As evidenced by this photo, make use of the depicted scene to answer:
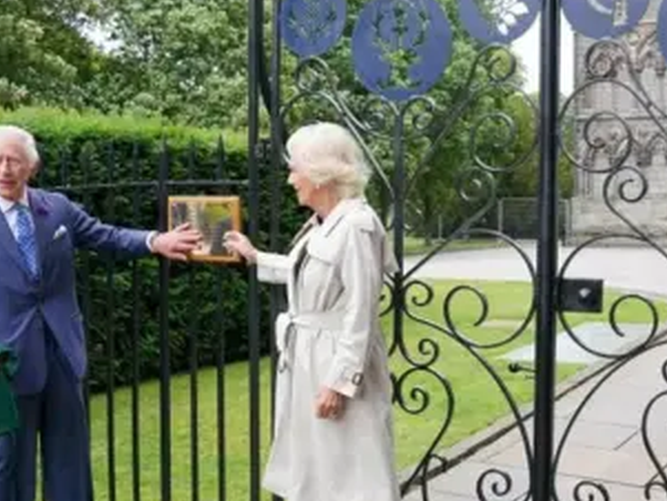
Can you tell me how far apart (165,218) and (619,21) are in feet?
6.64

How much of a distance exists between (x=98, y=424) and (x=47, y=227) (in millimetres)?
2845

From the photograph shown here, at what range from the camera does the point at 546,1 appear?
3.09m

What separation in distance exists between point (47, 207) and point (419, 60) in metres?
1.68

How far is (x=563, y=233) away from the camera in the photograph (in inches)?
1092

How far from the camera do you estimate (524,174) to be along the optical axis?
42.9 meters

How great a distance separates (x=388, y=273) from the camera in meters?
3.24

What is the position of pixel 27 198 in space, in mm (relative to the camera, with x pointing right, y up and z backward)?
(-1271, 221, -3781)

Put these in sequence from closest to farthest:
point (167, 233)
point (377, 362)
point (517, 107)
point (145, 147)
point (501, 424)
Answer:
1. point (377, 362)
2. point (167, 233)
3. point (501, 424)
4. point (145, 147)
5. point (517, 107)

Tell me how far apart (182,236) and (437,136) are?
1.14 m

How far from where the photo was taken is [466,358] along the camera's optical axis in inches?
338

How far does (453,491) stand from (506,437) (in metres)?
1.13

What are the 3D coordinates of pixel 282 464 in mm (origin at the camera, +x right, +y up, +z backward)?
(-174, -749, -3161)

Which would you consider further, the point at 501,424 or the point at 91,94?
the point at 91,94

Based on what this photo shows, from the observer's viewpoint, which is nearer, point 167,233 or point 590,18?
point 590,18

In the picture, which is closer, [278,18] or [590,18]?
[590,18]

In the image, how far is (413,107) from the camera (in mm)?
3566

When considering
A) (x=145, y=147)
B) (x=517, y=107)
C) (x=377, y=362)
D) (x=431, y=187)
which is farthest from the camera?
(x=517, y=107)

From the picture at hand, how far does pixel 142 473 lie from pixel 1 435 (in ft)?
5.22

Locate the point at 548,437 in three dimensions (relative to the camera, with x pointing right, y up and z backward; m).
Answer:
(0.78, -0.68, -3.18)

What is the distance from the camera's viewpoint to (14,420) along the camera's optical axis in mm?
3637

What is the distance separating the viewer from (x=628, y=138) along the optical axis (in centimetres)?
286

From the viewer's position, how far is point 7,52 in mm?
18876
